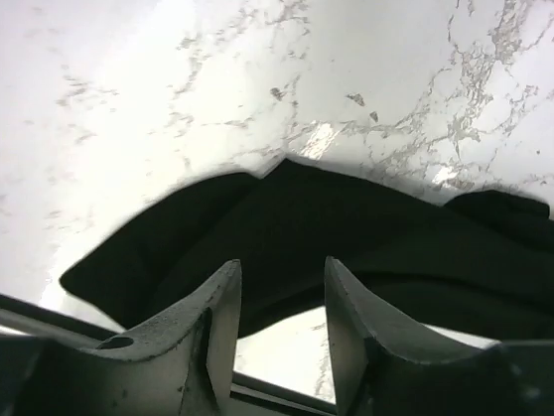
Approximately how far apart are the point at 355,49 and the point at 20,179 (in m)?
0.277

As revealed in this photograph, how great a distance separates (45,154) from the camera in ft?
0.988

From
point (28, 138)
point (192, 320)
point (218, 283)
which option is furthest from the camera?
point (28, 138)

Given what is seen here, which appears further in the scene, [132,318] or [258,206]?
[132,318]

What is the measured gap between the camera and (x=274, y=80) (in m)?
0.290

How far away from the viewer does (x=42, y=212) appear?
1.059ft

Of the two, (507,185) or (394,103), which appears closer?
(394,103)

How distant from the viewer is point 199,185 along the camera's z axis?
0.320 m

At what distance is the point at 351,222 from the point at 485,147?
0.132 m

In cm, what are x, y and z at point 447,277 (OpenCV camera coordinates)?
(15.7, 6.4, 35.2)

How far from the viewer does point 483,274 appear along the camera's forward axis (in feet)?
1.153

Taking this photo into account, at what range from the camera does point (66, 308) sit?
14.54 inches

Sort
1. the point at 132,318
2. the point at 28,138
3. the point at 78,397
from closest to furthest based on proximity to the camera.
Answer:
the point at 78,397
the point at 28,138
the point at 132,318

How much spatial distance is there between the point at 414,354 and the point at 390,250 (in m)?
0.278

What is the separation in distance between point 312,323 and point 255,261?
11.2cm

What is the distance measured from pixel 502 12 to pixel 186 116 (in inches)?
9.63

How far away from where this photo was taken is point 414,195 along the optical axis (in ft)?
1.127

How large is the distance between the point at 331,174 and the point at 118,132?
0.169m

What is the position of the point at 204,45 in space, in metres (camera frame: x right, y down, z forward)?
(-0.051, -0.114, 0.275)

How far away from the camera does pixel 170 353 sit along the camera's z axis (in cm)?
6.5

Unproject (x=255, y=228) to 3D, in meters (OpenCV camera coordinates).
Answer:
(-0.018, 0.018, 0.333)

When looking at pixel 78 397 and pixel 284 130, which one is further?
pixel 284 130

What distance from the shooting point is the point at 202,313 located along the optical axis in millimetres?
93
